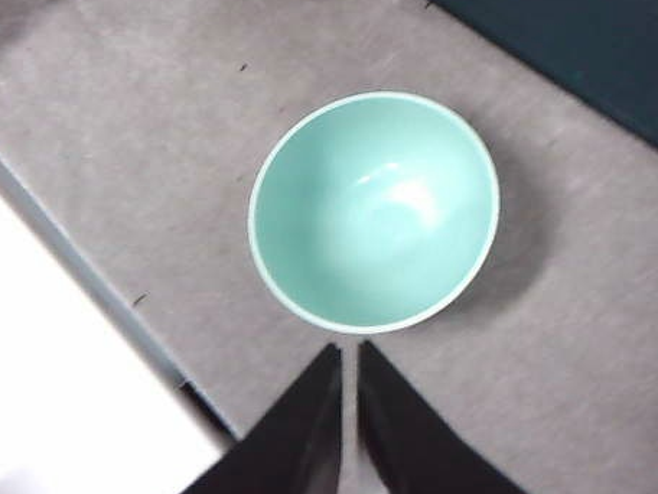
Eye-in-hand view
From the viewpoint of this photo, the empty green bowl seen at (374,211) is 35.8 cm away.
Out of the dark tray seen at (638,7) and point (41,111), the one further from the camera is point (41,111).
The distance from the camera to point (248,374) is 35.5 cm.
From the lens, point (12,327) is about 40.2 cm away.
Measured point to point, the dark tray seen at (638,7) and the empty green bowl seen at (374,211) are 18.6 cm apart.
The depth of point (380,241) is 35.3 cm.
